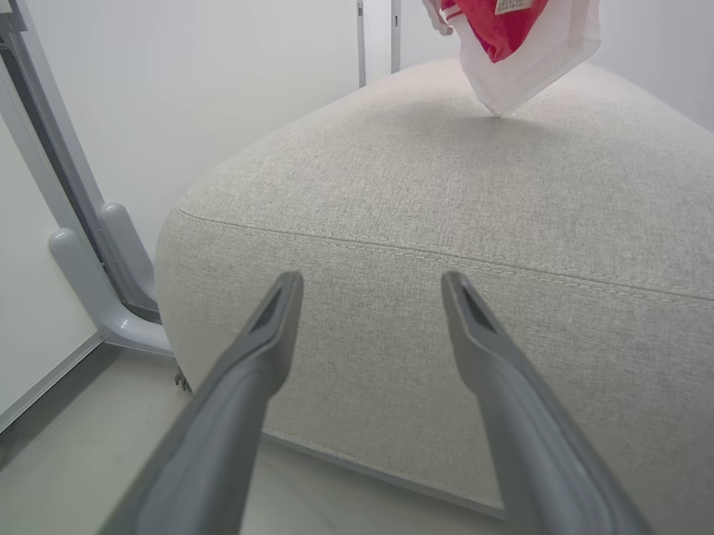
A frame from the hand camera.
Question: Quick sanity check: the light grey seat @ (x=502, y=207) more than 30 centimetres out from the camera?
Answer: no

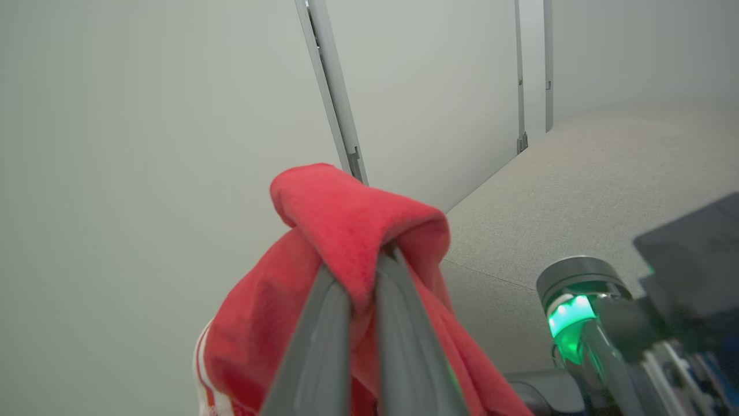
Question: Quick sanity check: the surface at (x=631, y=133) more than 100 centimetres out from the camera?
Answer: no

